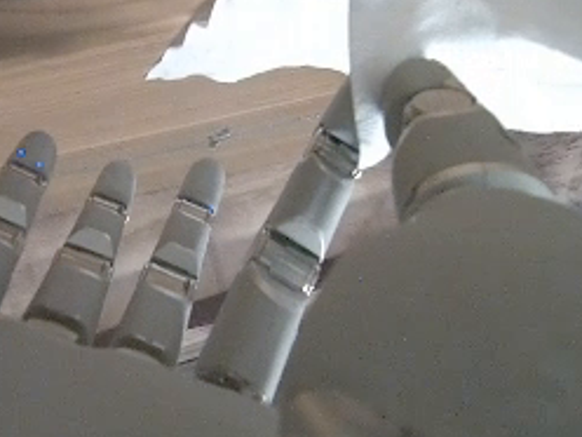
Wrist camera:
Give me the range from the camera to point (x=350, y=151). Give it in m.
Close to 0.147 m.
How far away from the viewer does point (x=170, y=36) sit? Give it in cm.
It's roughly 21.5 cm from the lens.
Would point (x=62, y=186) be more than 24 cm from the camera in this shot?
Yes
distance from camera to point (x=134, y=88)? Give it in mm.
It's 262 mm away.
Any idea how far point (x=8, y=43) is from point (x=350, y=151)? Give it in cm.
I'd say 12.8 cm.
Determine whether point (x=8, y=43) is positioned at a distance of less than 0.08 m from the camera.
No
